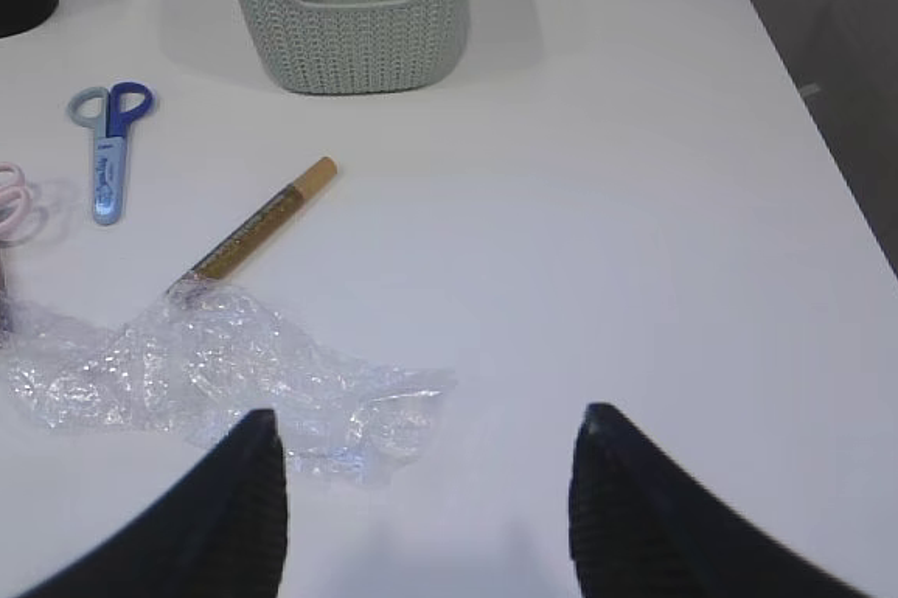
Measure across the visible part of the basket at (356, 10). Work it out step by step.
Real size ≈ 14.0 cm
Edge pixels: (243, 10), (466, 10)
Apparent size = 466 - 243 = 223 px
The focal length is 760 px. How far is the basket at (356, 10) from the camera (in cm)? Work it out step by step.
Depth = focal length · real size / apparent size = 760 · 14.0 / 223 = 47.7 cm
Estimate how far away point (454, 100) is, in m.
0.52
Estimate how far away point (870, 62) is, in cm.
66.3
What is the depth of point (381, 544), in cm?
33.5
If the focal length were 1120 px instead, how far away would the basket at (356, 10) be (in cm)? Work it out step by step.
Depth = focal length · real size / apparent size = 1120 · 14.0 / 223 = 70.3 cm
